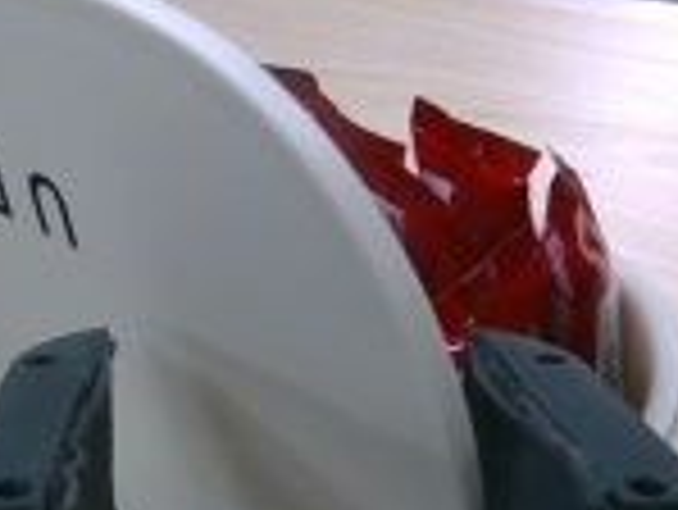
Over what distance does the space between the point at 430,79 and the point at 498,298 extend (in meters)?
0.361

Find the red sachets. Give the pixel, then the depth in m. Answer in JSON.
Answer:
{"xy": [470, 202], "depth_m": 0.156}

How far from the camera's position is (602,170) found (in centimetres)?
40.5

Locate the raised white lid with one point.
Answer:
(106,234)

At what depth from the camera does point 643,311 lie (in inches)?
5.90

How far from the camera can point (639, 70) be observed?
17.89 inches

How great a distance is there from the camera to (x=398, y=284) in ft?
0.267

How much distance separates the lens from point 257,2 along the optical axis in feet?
1.934

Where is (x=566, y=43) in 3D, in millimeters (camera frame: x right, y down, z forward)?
(102, -96, 484)

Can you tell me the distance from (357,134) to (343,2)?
1.369ft

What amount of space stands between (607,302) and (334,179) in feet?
0.223

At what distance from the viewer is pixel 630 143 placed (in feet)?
1.362

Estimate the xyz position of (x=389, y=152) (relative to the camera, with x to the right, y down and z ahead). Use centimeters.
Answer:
(0.7, -1.6, 15.9)

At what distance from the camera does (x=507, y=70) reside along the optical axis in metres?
0.476

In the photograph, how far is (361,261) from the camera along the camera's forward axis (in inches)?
3.19

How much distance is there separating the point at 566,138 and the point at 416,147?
27.3cm
